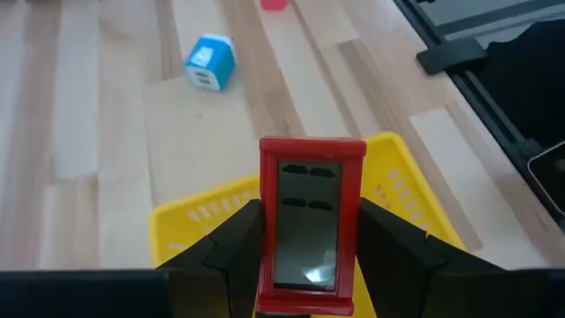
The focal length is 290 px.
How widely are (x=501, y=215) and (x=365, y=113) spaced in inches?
5.01

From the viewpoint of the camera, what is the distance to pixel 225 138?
24.9 cm

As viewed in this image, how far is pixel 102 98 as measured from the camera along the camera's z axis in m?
0.279

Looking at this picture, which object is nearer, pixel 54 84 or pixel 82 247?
pixel 82 247

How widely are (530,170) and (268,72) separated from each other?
0.739ft

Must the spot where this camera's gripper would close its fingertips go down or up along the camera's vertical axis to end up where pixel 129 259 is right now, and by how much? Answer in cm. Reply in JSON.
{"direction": "down", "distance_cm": 5.3}

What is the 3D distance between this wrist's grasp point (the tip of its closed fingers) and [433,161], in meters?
0.159

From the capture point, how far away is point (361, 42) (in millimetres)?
286

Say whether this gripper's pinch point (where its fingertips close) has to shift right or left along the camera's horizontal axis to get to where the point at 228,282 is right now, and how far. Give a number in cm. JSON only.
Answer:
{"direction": "left", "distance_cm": 2.2}

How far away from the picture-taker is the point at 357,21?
0.985 ft

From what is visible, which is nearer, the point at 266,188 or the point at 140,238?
the point at 266,188

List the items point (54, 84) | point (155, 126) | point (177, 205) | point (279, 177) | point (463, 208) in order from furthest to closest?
point (54, 84)
point (155, 126)
point (463, 208)
point (177, 205)
point (279, 177)

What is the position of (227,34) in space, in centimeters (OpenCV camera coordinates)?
(-6.1, -13.7, 30.5)

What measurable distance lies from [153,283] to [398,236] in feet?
0.194

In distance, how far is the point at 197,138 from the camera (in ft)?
0.823

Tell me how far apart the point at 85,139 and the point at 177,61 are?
0.115 metres

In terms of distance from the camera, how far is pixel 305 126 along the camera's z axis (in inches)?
9.74

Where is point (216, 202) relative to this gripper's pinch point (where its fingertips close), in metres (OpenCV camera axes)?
(-0.051, 0.005, 0.061)

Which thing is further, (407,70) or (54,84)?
(54,84)

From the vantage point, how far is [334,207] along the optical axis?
9.7 cm

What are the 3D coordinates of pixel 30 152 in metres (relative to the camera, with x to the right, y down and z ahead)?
(-0.231, -0.009, 0.257)

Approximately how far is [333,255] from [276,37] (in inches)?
10.14

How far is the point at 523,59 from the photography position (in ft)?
0.851

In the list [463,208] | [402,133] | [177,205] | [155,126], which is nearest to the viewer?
[177,205]

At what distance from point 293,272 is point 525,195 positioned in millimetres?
204

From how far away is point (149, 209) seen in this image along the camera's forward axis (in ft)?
0.738

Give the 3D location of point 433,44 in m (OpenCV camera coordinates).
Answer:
(0.145, -0.114, 0.275)
